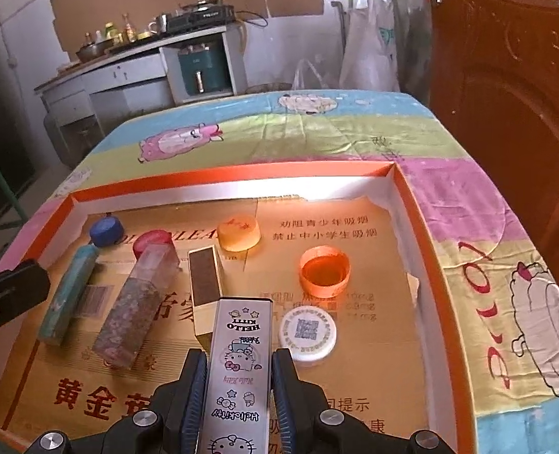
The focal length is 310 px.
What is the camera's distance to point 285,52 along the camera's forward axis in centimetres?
172.9

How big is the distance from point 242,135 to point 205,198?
14.8 centimetres

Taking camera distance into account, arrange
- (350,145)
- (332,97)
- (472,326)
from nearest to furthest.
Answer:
(472,326), (350,145), (332,97)

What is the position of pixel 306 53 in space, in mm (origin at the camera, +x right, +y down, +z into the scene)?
(191, -1081, 1728)

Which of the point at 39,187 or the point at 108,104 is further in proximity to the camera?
the point at 39,187

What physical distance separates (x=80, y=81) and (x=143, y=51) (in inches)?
16.70

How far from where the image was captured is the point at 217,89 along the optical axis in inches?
61.62

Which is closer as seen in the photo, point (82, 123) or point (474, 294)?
point (474, 294)

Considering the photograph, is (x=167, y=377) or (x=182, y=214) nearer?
(x=167, y=377)

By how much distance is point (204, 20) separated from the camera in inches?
47.99

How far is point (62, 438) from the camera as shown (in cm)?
5.1

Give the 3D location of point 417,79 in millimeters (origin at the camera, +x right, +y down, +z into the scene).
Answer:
(664, -714, 1269)

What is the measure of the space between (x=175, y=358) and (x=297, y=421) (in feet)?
0.337

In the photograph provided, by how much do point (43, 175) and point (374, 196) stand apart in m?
2.810

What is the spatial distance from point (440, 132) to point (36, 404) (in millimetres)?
494

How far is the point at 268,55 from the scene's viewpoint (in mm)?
1735

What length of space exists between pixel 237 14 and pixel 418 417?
2.015 meters

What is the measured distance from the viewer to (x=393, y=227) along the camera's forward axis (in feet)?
0.700

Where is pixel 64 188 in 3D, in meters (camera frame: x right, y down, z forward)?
(-0.285, -0.064, 0.349)

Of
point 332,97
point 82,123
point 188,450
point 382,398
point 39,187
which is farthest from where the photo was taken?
point 39,187

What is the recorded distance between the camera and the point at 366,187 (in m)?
0.240

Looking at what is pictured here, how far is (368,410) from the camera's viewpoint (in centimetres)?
12.6

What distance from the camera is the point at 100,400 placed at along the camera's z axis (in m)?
0.134
